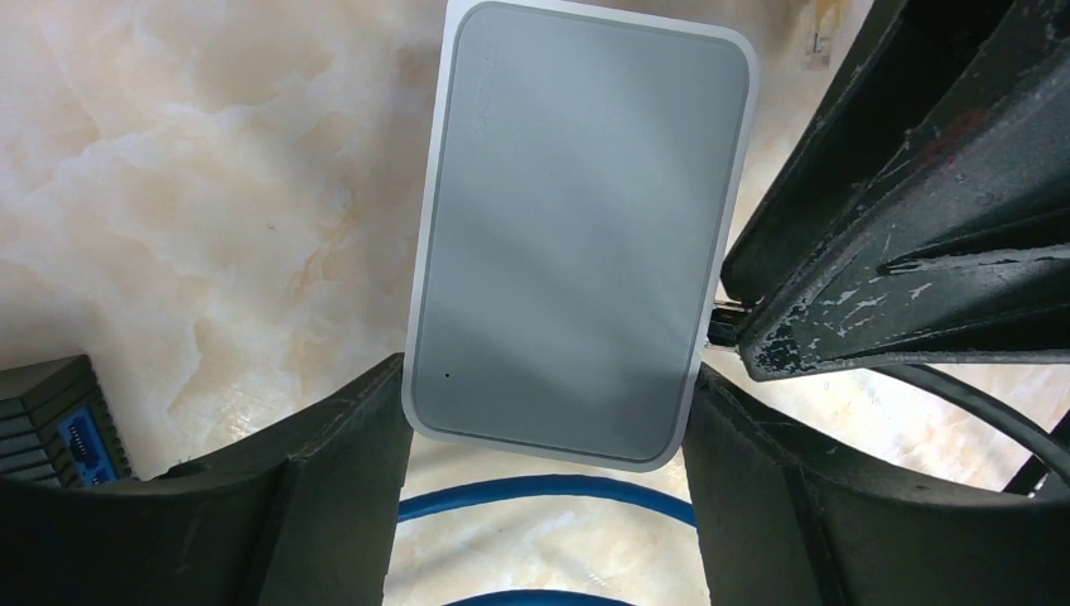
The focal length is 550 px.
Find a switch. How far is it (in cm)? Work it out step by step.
Position in the image: (573, 227)
Endpoints: (423, 206), (723, 257)
Span in pixels = √((723 − 423)² + (257 − 206)²) = 304 px
True span ≈ 6.8 cm
Distance from the camera = focal length × true span ÷ span in pixels = 550 × 6.8 ÷ 304 = 12.3 cm
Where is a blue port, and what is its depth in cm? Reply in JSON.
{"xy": [87, 442], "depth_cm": 13.2}
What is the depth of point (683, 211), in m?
0.120
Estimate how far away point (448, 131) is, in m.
0.119
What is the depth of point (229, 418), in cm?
15.3
